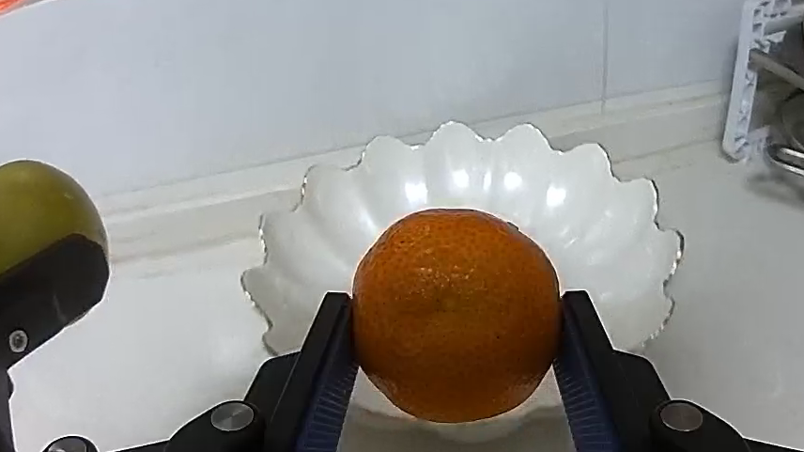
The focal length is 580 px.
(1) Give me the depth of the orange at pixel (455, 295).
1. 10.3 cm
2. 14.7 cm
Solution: 1
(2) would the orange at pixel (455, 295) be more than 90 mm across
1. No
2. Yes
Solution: 1
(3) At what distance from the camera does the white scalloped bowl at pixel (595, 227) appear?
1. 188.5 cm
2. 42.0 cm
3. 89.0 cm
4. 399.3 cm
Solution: 2
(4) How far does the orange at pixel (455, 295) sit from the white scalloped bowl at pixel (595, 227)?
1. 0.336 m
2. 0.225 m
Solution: 1
